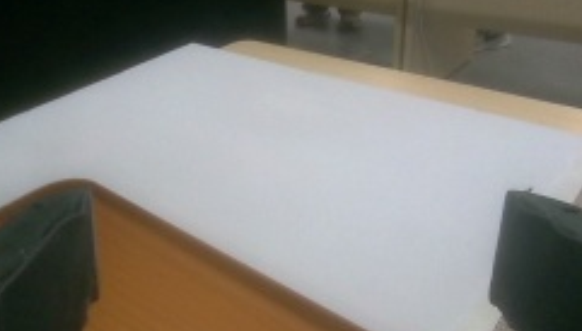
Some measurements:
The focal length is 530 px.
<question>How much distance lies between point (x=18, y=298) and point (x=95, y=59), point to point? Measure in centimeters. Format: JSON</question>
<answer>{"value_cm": 85.9}</answer>
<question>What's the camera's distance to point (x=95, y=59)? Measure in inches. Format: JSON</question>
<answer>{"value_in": 33.5}</answer>
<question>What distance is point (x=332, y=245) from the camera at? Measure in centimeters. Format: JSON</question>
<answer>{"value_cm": 35.6}</answer>
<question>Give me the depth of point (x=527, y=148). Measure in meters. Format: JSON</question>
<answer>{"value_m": 0.447}</answer>
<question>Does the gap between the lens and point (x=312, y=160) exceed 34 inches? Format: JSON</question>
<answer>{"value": false}</answer>
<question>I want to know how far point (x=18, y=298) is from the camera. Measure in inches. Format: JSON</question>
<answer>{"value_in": 2.6}</answer>
